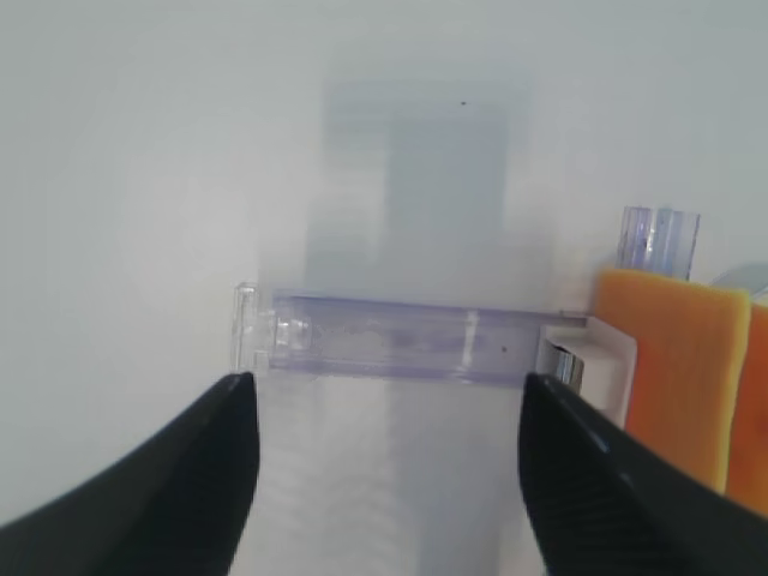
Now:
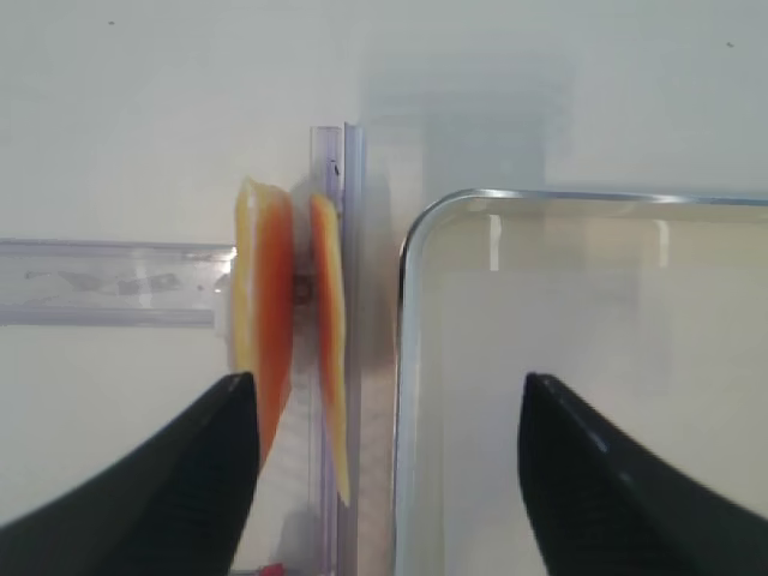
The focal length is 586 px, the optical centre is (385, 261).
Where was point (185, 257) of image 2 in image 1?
[496, 320]
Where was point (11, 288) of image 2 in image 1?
[332, 341]
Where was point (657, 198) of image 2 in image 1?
out of view
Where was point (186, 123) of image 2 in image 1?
[513, 195]
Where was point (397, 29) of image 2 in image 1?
[715, 121]
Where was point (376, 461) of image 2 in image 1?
hidden
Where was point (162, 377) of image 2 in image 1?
[460, 431]
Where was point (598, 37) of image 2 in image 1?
out of view
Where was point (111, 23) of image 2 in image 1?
[456, 99]
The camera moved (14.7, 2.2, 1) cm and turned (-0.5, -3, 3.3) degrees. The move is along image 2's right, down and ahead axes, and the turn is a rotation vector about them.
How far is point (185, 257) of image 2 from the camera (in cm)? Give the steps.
Same point in image 1: (496, 320)
Lens distortion: small
With the camera's turn undone = (496, 320) rotated by (0.5, 3, -3.3) degrees = (531, 308)
Shift in x = 531 - 185 = 346 px
Pixels from centre = 531 - 385 = 146 px
Depth = (focal length · move right - pixels from centre · move ahead) / shift = (586 · 14.7 - 146 · 1) / 346 = (8614.2 - 146) / 346 = 8468.2 / 346 = 24.5 cm
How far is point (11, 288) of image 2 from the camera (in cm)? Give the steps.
Same point in image 1: (332, 341)
Lens distortion: small
With the camera's turn undone = (332, 341) rotated by (0.5, 3, -3.3) degrees = (367, 338)
Shift in x = 367 - 11 = 356 px
Pixels from centre = 367 - 385 = -18 px
Depth = (focal length · move right - pixels from centre · move ahead) / shift = (586 · 14.7 - (-18) · 1) / 356 = (8614.2 - (-18)) / 356 = 8632.2 / 356 = 24.2 cm
